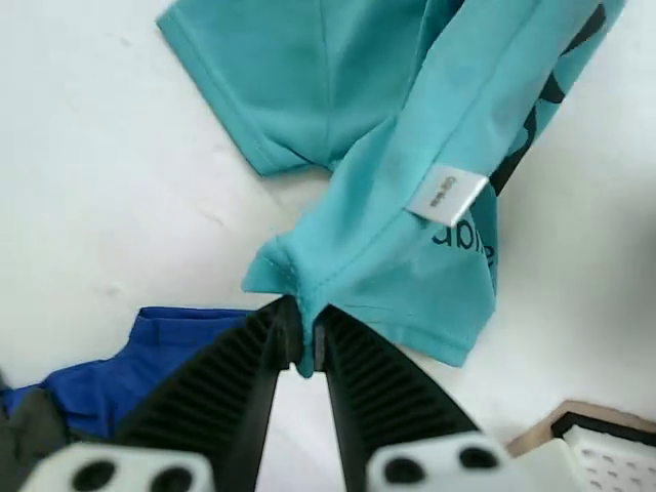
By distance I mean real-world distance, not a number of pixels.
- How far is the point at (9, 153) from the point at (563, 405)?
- The point at (9, 153) and the point at (563, 405) sit about 15.3 inches from each other.
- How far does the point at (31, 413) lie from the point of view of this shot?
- The depth of the point at (31, 413) is 12.4 inches.
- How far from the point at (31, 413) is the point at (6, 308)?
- Measured in 3D, the distance from the point at (6, 308) to the point at (31, 413) is 3.2 inches.
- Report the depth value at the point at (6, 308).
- From the lens, the point at (6, 308) is about 13.5 inches away.
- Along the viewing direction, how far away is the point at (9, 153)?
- The scene depth at the point at (9, 153) is 12.7 inches.
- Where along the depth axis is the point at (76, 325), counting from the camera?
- Relative to the camera, the point at (76, 325) sits at a depth of 13.0 inches.
